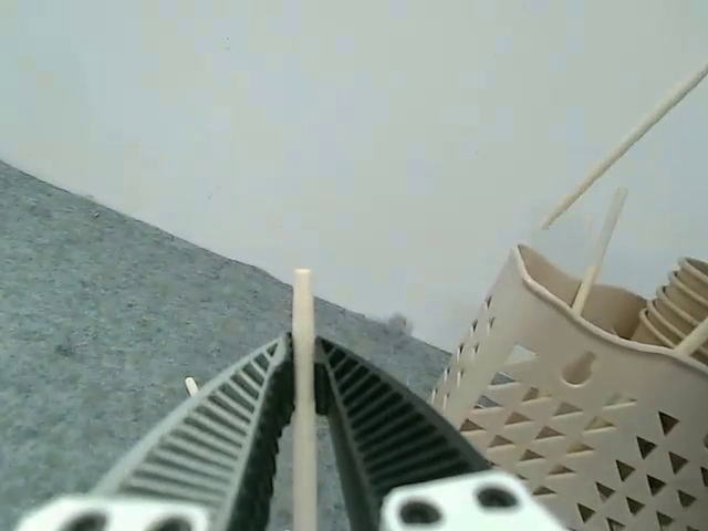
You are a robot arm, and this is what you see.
[request] Tell me the distance from the viewpoint to the longer stick at <630, 138>.
[reply] 417 millimetres
[request] Tell me the distance from the viewpoint to the short stick at <597, 254>.
[reply] 453 millimetres
[request] Tell me the distance from the viewpoint to the spot at pixel <35, 148>.
[reply] 456 millimetres
[request] Tell me the distance from the viewpoint to the spot at pixel <118, 506>.
[reply] 71 millimetres
[request] Tell me the distance from the viewpoint to the spot at pixel <132, 250>.
[reply] 424 millimetres
[request] Tell me the distance from the viewpoint to the spot at pixel <21, 512>.
[reply] 213 millimetres
[request] ok so the spot at pixel <552, 51> and the spot at pixel <271, 379>, which one is further away from the camera in this shot
[reply] the spot at pixel <552, 51>
